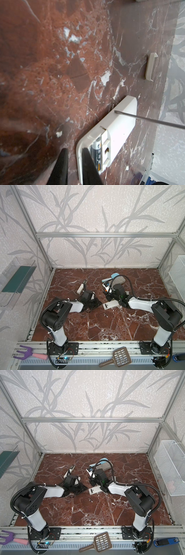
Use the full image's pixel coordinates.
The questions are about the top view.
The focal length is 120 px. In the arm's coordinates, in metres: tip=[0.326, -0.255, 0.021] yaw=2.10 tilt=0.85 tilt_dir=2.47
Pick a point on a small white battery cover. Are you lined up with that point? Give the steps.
Small white battery cover: pixel (151, 66)
Where the gripper would land if lowered vertically: (64, 149)
Offset right in the image ≈ 0.241 m
Offset up in the image ≈ 0.061 m
Image right, in the arm's axes = (cos(yaw), sin(yaw)) = (cos(2.10), sin(2.10)) = (-0.505, 0.863)
Image up, in the arm's axes = (-sin(yaw), cos(yaw)) = (-0.863, -0.505)
Move = offset right × image right + offset up × image up = 0.241 × (-0.505, 0.863) + 0.061 × (-0.863, -0.505) = (-0.174, 0.177) m
Target = tip + move = (0.326, -0.255) + (-0.174, 0.177) = (0.152, -0.078) m
Distance to move = √((-0.174)² + 0.177²) = 0.248 m
Lined up (within 0.02 m)? 0.248 ≥ 0.02, so no
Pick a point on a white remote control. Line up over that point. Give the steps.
White remote control: pixel (117, 127)
Where the gripper would land if lowered vertically: (64, 149)
Offset right in the image ≈ 0.071 m
Offset up in the image ≈ -0.003 m
Image right, in the arm's axes = (cos(yaw), sin(yaw)) = (cos(2.10), sin(2.10)) = (-0.505, 0.863)
Image up, in the arm's axes = (-sin(yaw), cos(yaw)) = (-0.863, -0.505)
Move = offset right × image right + offset up × image up = 0.071 × (-0.505, 0.863) + (-0.003) × (-0.863, -0.505) = (-0.033, 0.063) m
Target = tip + move = (0.326, -0.255) + (-0.033, 0.063) = (0.293, -0.192) m
Distance to move = √((-0.033)² + 0.063²) = 0.071 m
Lined up before moving (within 0.02 m)? 0.071 ≥ 0.02, so no
